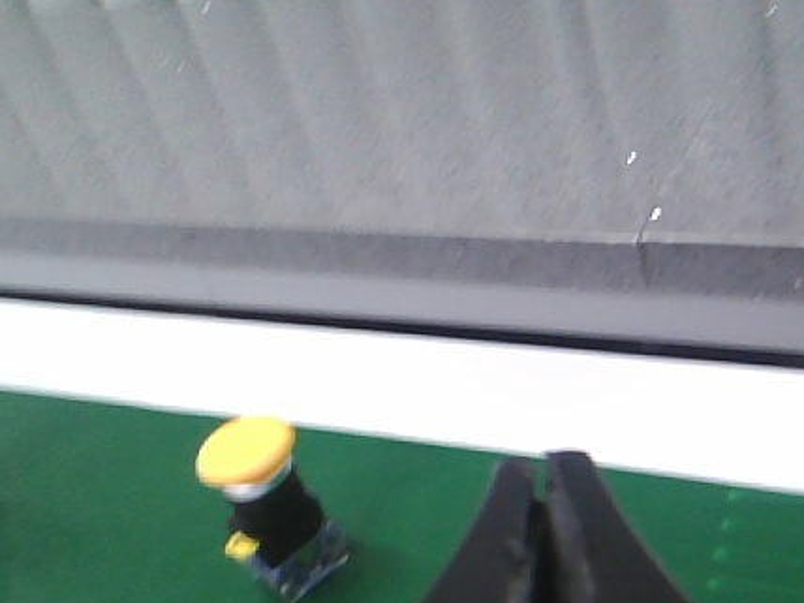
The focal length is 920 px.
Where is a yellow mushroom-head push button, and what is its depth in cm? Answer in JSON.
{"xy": [284, 536], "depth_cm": 36.5}
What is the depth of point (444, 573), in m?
0.09
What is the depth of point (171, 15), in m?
1.22
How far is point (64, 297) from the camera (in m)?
0.81
